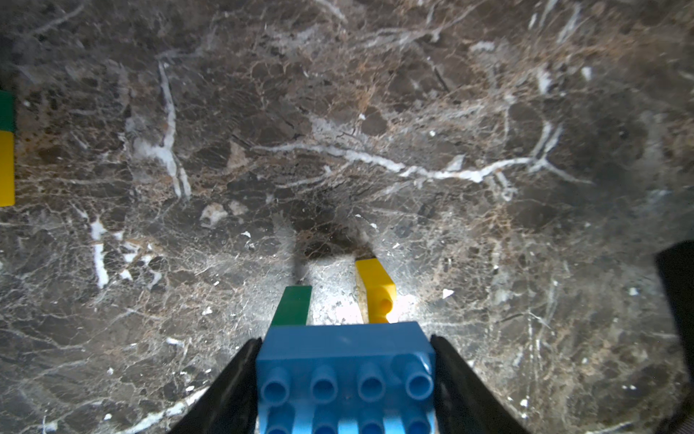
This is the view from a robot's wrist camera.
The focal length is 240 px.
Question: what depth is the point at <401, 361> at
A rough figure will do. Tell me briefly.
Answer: Estimated at 8cm.

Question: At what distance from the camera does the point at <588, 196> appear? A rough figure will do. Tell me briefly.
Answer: Roughly 17cm from the viewpoint.

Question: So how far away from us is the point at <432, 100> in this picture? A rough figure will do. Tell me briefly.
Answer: Maybe 15cm.

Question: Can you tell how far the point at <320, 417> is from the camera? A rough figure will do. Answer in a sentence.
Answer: That's 8cm.

